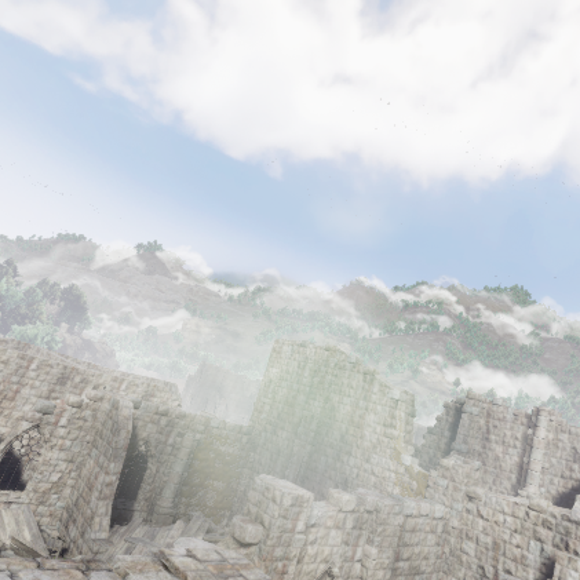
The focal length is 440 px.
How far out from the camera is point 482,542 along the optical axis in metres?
17.4

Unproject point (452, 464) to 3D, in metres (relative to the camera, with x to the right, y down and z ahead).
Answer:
(7.20, 7.68, 19.02)

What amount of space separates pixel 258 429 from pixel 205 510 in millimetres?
5249

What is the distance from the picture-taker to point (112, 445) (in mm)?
21540

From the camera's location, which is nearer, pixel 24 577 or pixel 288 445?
pixel 24 577

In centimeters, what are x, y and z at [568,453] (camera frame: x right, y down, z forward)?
(1586, 938, 2388)

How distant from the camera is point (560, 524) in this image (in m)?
15.5

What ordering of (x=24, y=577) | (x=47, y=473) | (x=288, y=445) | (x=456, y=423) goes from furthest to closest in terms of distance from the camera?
1. (x=456, y=423)
2. (x=288, y=445)
3. (x=47, y=473)
4. (x=24, y=577)

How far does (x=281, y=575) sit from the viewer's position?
12.4 m

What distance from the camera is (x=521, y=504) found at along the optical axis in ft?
54.9

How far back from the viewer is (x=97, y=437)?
2317 cm

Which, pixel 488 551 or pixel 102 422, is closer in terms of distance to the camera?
pixel 488 551

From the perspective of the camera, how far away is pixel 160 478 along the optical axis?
25770 millimetres

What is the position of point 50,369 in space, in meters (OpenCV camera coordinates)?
(-12.66, 4.32, 25.89)

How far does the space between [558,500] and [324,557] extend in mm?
17195

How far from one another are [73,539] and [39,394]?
820cm

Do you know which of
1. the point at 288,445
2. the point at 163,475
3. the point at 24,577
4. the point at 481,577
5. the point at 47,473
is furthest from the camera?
the point at 288,445

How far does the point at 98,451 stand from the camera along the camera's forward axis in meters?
22.4

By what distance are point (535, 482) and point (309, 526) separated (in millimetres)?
17576

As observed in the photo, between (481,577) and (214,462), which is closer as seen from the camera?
(481,577)

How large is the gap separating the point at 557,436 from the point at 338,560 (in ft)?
57.4

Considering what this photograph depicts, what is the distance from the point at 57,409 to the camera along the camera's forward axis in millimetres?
22788

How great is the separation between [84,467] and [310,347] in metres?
13.5
